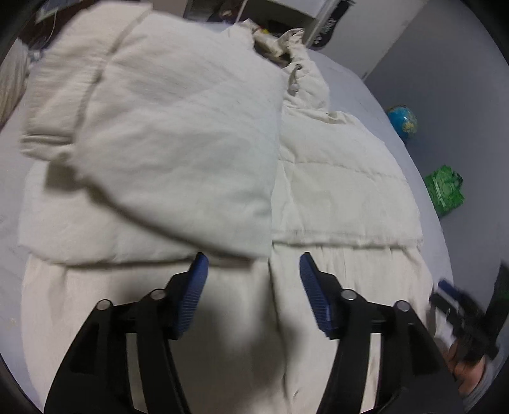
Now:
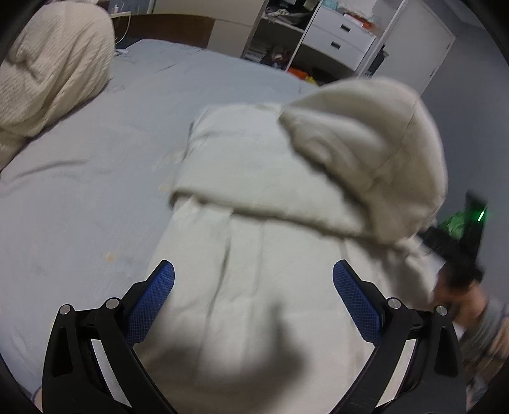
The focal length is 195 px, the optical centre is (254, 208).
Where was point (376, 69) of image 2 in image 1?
[340, 17]
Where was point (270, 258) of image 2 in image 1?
hidden
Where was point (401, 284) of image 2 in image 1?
hidden
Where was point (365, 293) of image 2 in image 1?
on the gripper
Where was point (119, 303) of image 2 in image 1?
on the gripper
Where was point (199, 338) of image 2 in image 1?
out of view
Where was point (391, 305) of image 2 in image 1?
on the gripper
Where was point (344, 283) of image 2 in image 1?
on the gripper
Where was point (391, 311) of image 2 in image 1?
on the gripper
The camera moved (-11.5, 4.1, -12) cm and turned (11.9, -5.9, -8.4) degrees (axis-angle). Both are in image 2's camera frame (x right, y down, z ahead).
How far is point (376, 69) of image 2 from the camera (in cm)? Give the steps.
In image 1: (340, 17)
Lens distortion: too large to triangulate
Depth by eye ~ 135.3 cm
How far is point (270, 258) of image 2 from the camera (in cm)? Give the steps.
In image 1: hidden, so can't triangulate
Depth by eye ~ 20.0 cm
